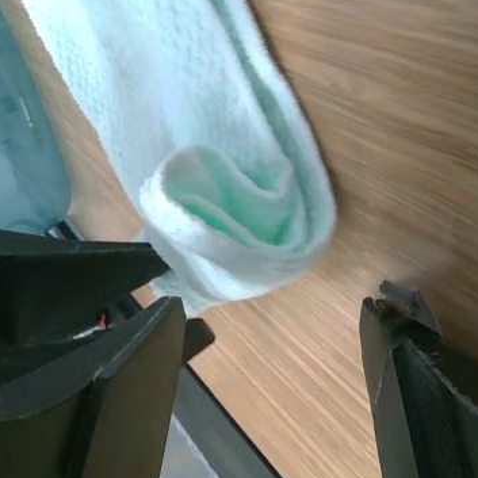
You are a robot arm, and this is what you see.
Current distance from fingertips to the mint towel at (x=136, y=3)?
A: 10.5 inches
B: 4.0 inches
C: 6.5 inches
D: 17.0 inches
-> B
